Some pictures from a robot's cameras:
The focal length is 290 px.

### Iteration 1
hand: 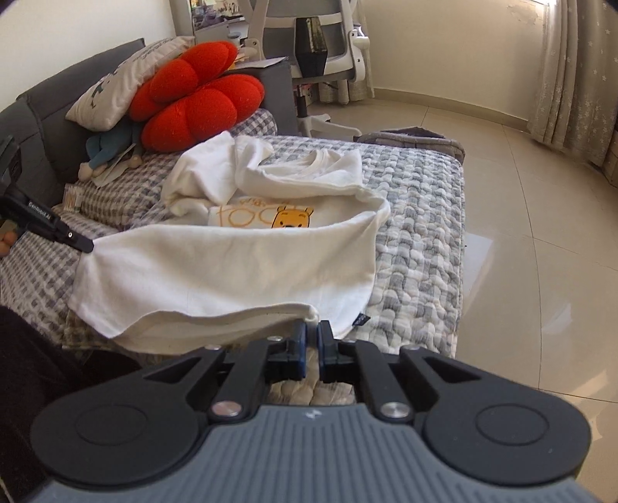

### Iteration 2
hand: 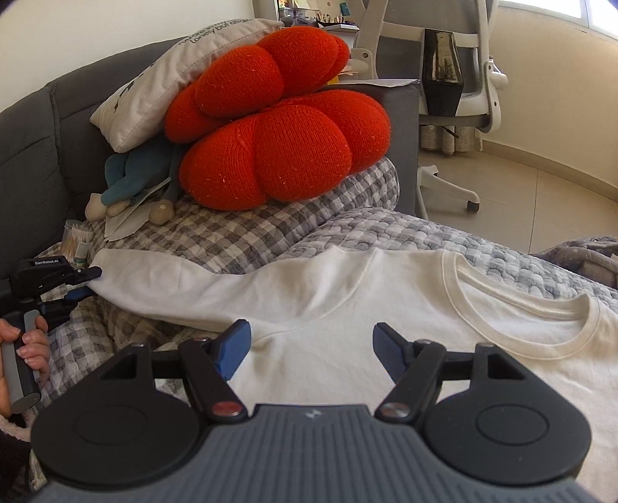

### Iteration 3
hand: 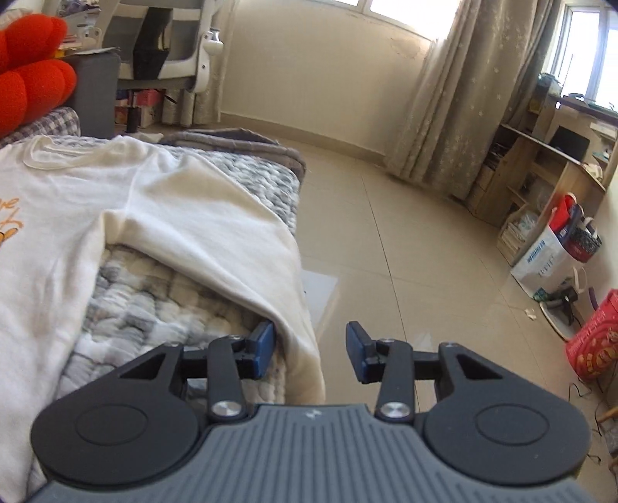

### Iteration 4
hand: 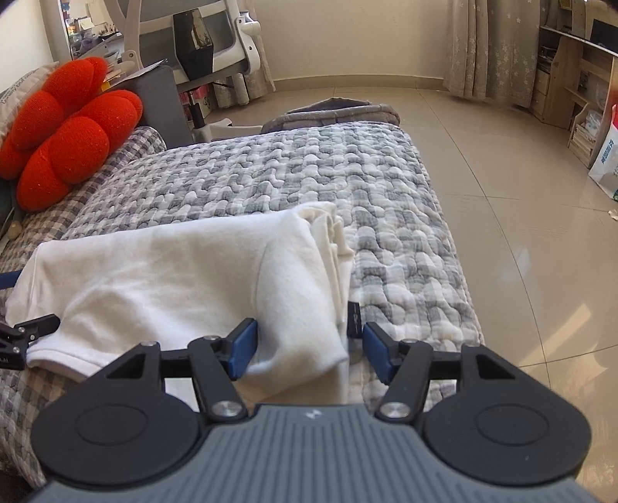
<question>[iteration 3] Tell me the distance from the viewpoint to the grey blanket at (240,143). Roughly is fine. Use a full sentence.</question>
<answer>Judging by eye, the grey blanket at (240,143) is 42cm from the camera.</answer>
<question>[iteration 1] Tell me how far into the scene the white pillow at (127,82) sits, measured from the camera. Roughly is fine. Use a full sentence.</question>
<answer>Measured from the camera, the white pillow at (127,82) is 55cm away.</answer>
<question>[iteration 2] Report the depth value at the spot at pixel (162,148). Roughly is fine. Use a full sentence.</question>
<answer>The spot at pixel (162,148) lies at roughly 51cm from the camera.</answer>
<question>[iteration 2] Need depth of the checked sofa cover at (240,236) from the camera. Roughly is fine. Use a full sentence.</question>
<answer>The checked sofa cover at (240,236) is at a depth of 37cm.</answer>
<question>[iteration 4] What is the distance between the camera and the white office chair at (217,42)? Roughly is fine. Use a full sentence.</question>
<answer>The depth of the white office chair at (217,42) is 78cm.</answer>
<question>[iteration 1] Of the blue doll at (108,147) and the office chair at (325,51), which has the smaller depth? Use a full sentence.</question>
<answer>Between the blue doll at (108,147) and the office chair at (325,51), the one that comes first in depth is the blue doll.</answer>
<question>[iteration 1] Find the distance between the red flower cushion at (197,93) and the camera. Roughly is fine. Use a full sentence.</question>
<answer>The red flower cushion at (197,93) appears at a camera distance of 62cm.</answer>
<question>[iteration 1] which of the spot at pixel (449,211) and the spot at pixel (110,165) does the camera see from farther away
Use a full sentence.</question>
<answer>Of the pair the spot at pixel (449,211) and the spot at pixel (110,165), the one farther out is the spot at pixel (110,165).</answer>
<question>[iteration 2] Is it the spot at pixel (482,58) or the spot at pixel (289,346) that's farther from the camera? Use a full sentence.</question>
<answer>Between the spot at pixel (482,58) and the spot at pixel (289,346), the more distant from the lens is the spot at pixel (482,58).</answer>
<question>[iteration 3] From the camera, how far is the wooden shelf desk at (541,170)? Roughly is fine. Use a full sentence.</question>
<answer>The estimated depth of the wooden shelf desk at (541,170) from the camera is 143cm.</answer>
